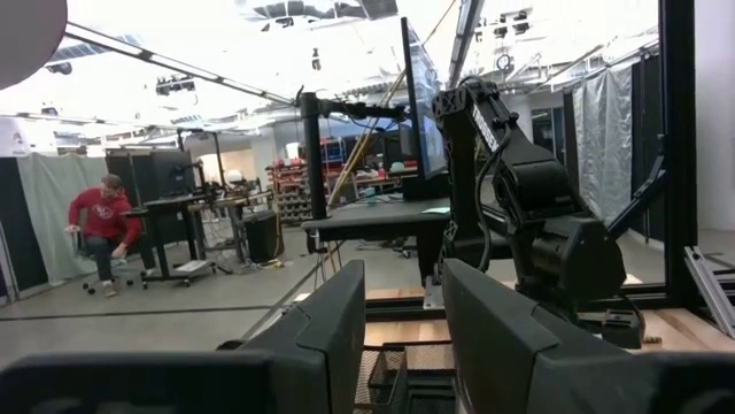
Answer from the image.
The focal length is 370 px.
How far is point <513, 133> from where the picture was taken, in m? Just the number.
0.47
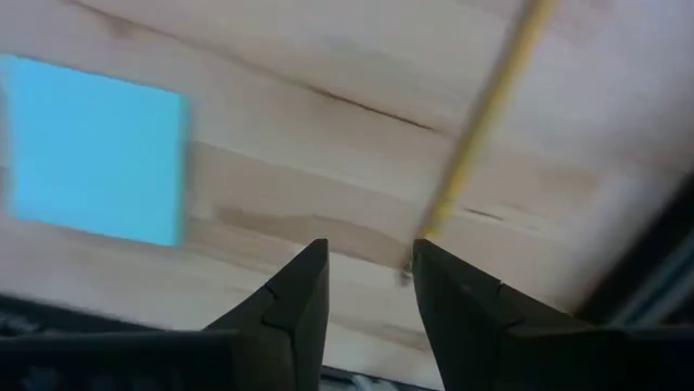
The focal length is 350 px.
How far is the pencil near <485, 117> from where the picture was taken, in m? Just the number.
0.16
